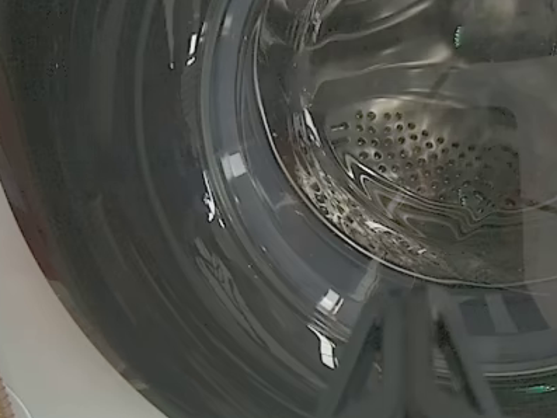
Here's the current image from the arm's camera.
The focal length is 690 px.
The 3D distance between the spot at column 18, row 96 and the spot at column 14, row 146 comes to 28 mm.
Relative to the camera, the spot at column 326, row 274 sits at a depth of 400 mm.
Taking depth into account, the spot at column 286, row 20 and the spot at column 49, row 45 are 108 mm apart.
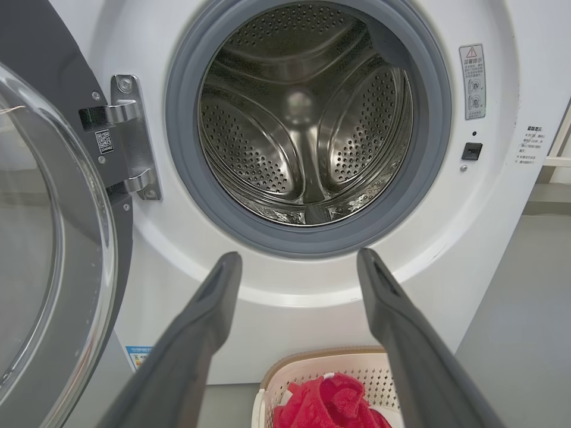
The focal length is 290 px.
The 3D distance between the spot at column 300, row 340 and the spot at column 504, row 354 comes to 458 mm.
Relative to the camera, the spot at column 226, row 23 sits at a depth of 259 mm.
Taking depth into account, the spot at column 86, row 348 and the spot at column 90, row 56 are 238 mm apart.
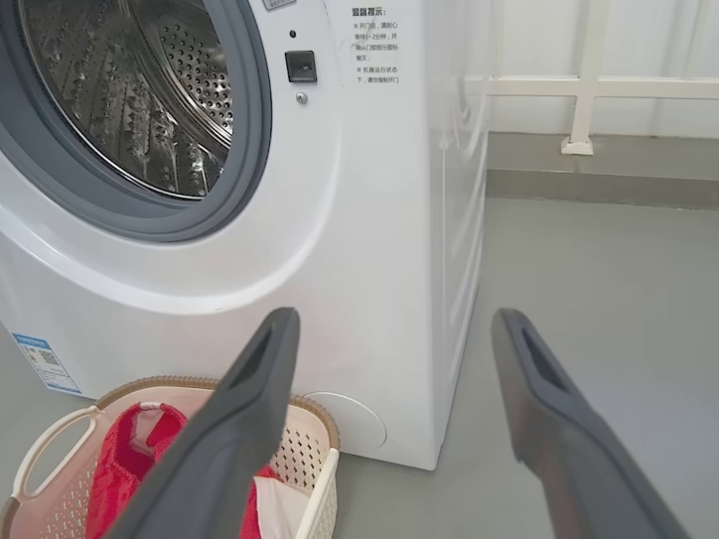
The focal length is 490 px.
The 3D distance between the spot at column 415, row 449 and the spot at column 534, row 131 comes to 853 mm.
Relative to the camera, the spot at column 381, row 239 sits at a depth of 370 mm.
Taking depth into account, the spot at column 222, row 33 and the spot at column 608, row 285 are 717 mm apart.
